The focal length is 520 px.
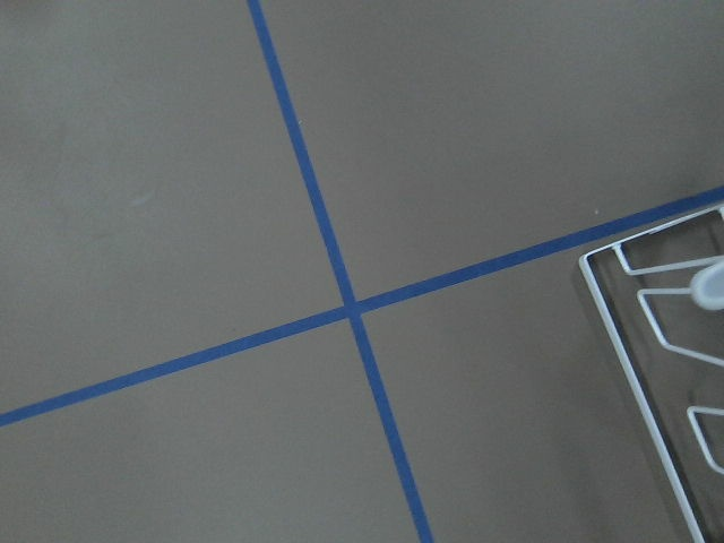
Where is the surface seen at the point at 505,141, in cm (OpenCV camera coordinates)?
(11.0, -10.2, 40.6)

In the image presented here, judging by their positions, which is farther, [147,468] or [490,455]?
[147,468]

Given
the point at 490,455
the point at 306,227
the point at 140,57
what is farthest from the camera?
the point at 140,57

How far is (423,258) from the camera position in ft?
1.34

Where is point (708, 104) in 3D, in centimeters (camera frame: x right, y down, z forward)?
(25.7, -12.6, 38.8)

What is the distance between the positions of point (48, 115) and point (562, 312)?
0.46 m

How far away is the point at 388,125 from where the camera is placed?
0.42 metres

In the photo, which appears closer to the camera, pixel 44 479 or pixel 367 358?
pixel 367 358

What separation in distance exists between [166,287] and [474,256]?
25.0 cm

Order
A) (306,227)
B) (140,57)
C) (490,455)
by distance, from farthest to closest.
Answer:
(140,57) > (306,227) > (490,455)

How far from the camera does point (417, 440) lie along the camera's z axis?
39.8 cm

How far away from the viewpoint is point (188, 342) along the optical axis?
428 millimetres

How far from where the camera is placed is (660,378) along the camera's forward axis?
1.239 feet

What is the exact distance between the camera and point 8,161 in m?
0.46

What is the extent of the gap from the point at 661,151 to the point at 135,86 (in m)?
0.43

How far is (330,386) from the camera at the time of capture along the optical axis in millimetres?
410

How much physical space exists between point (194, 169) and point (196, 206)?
32 mm

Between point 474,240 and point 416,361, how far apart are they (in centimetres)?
10.3

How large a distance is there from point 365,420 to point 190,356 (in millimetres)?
151

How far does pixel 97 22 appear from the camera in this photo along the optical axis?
458mm

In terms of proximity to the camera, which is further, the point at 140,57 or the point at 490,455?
the point at 140,57

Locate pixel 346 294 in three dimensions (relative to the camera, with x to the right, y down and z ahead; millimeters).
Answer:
(-12, 16, 413)

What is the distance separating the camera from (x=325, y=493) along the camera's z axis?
1.328 ft
